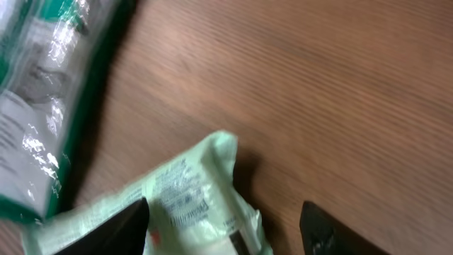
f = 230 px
- the package at 205,222 distance to camera (centimeters): 9
